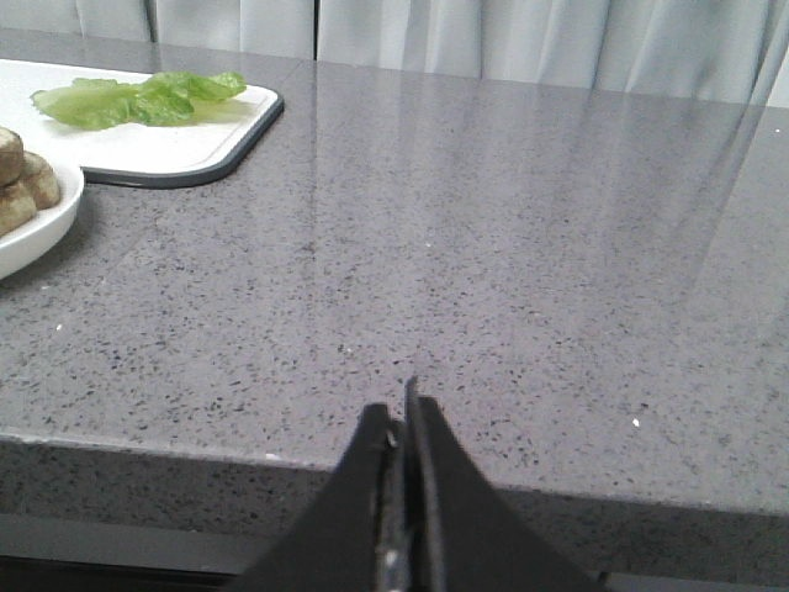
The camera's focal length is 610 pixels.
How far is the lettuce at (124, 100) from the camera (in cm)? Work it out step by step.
Actual size ≈ 13.9 cm
Edge pixels: (35, 105), (234, 95)
Apparent size = √((234 - 35)² + (105 - 95)²) = 199 px
Depth = focal length × actual size / apparent size = 610 × 13.9 / 199 = 42.6 cm
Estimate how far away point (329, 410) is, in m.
0.217
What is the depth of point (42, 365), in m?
0.223
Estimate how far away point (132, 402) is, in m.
0.211
